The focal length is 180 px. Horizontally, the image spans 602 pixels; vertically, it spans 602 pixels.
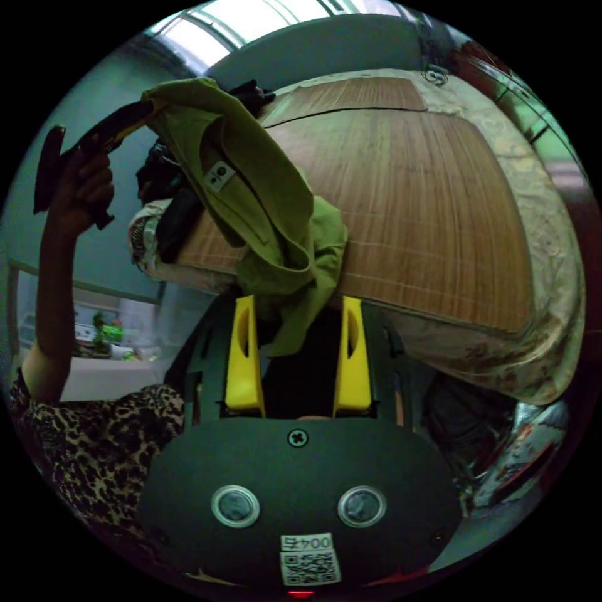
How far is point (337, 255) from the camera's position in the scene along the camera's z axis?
10.88 inches

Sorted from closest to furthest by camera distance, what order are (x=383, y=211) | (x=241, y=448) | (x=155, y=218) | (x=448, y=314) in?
(x=241, y=448)
(x=448, y=314)
(x=383, y=211)
(x=155, y=218)

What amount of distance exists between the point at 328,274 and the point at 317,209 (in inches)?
4.65

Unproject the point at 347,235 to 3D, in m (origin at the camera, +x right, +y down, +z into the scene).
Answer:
(0.082, -0.129, 0.295)

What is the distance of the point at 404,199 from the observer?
0.905 ft

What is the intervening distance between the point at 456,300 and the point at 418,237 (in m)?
0.13

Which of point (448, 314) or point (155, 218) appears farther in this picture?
point (155, 218)

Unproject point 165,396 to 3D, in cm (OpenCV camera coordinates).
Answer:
(-26.0, 17.1, 25.0)

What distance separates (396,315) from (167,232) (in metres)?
0.86

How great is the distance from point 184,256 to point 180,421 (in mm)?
555

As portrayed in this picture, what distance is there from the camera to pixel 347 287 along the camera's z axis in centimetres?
29.2

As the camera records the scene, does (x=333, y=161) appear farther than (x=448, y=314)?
Yes

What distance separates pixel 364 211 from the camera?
306 mm

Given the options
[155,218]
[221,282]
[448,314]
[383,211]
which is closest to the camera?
[448,314]

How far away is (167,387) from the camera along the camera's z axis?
26.9cm

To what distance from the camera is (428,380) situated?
668 millimetres

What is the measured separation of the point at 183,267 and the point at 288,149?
0.55m

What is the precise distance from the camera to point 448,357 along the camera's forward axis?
0.25m

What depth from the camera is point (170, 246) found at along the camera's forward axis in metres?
0.57

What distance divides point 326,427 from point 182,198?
898 mm

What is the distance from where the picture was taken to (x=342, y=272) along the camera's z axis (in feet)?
0.99

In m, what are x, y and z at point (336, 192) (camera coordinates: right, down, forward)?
(0.078, -0.254, 0.339)

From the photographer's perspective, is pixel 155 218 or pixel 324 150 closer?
pixel 324 150
